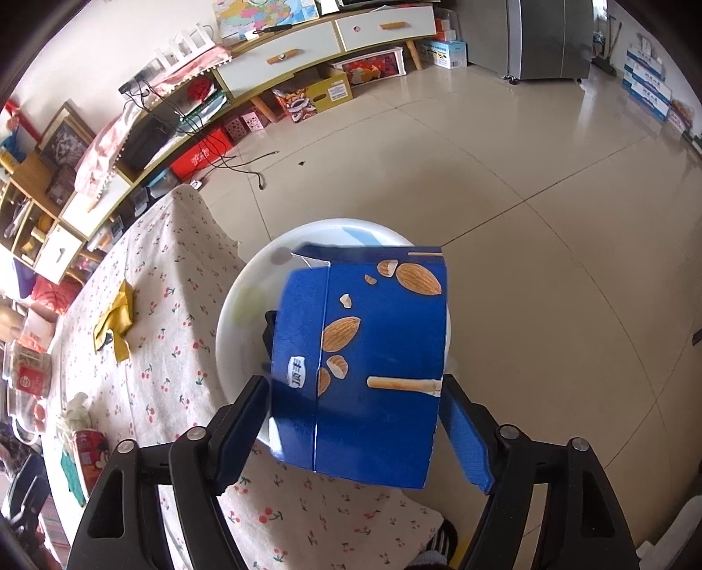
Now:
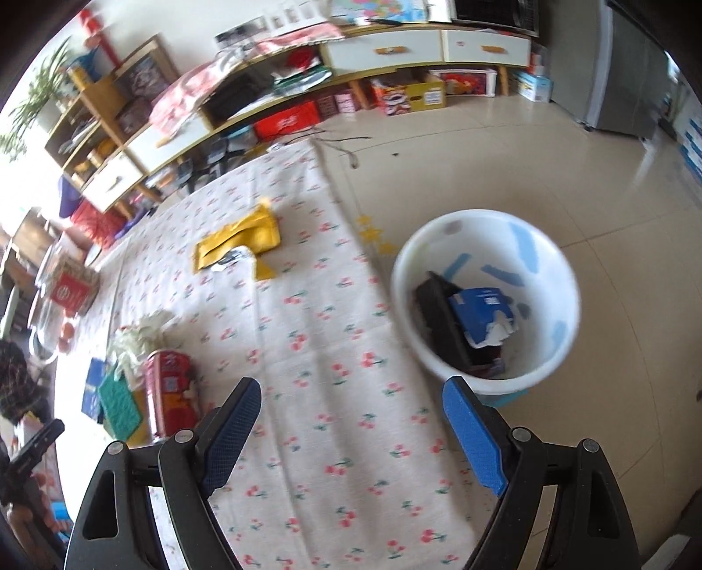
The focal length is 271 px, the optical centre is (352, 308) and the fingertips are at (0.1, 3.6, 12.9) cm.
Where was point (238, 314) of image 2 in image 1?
[120, 391]
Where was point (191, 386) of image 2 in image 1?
[102, 456]
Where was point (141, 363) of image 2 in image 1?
[71, 441]
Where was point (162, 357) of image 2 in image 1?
[78, 436]
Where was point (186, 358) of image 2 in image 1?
[97, 433]
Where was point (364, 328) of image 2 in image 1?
[190, 398]
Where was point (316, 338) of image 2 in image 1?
[161, 410]
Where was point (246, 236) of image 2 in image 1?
[116, 315]
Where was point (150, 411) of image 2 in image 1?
[80, 480]
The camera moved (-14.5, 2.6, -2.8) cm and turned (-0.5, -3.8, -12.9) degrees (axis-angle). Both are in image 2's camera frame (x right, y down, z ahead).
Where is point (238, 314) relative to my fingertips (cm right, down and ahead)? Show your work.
Same point in image 1: (120, 391)
Lens distortion: too large to triangulate
Depth by eye ≈ 25.3 cm
Right of the camera ≈ -11.3 cm
Down from the camera ≈ 0.5 cm
Offset = (right, down, depth) − fingertips = (-11.3, 0.5, 25.3) − (0.1, 3.6, 12.9) = (-11.4, -3.1, 12.4) cm
Would the fingertips close on that exact spot? no
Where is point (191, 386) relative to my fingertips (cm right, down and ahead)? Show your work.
Same point in image 1: (102, 456)
Lens distortion: too large to triangulate
Depth by eye ≈ 21.0 cm
Right of the camera ≈ -14.8 cm
Down from the camera ≈ 7.1 cm
Offset = (right, down, depth) − fingertips = (-14.8, 7.1, 21.0) − (0.1, 3.6, 12.9) = (-14.9, 3.5, 8.1) cm
Would the fingertips close on that exact spot? no
